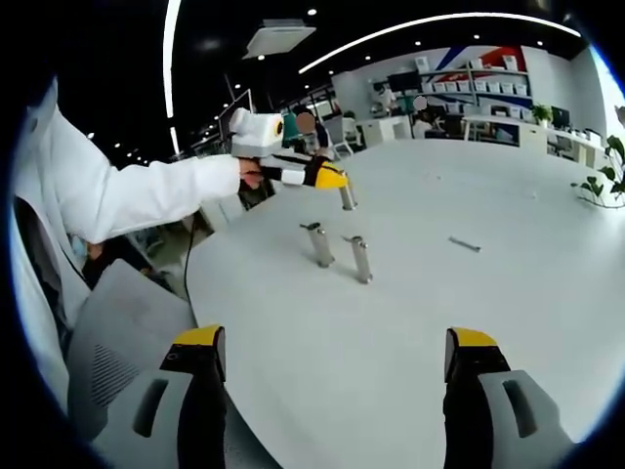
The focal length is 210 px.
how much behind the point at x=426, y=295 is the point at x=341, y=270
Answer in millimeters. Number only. 80
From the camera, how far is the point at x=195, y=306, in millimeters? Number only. 301
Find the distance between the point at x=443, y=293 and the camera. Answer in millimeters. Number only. 199
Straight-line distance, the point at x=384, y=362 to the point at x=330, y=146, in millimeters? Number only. 2514
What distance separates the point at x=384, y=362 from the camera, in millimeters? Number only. 159
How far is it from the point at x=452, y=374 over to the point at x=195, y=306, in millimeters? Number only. 375
